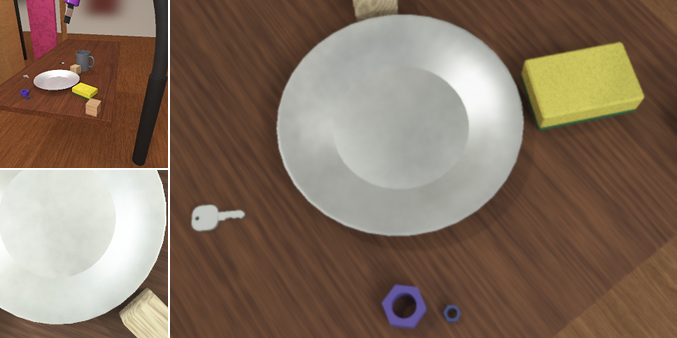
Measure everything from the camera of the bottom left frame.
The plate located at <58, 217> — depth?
393 mm

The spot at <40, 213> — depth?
392 mm

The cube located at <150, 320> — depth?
368 mm

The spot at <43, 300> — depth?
393 mm

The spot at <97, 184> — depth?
391 mm

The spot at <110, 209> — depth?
394 mm

